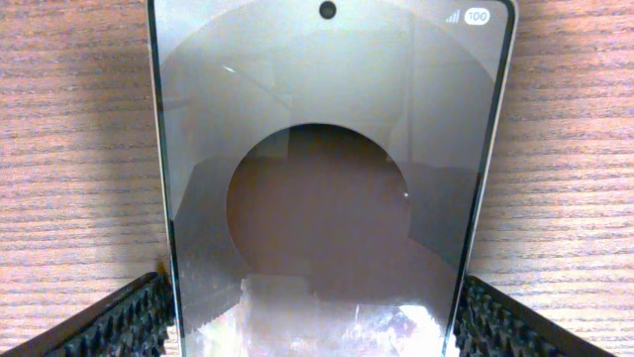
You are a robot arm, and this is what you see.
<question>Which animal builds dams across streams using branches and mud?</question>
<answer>The beaver</answer>
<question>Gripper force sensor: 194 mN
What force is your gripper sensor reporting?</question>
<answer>The gripper force sensor reports 194 mN.</answer>
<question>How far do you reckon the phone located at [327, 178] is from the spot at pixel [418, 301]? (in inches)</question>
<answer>1.7 inches.</answer>
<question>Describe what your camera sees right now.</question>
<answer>A phone lies on a surface with a wood-grain look, and its glossy screen shows a large round shape and some reflections. The tips of two dark gripper fingers are visible at the lower left and lower right, on either side of it.</answer>
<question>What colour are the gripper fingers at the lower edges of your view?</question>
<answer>Black</answer>
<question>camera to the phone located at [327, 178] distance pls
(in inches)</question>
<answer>3.1 inches.</answer>
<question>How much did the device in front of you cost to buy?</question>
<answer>I can't tell its price from the photo.</answer>
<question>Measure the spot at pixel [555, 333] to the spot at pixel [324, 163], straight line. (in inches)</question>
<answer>2.3 inches.</answer>
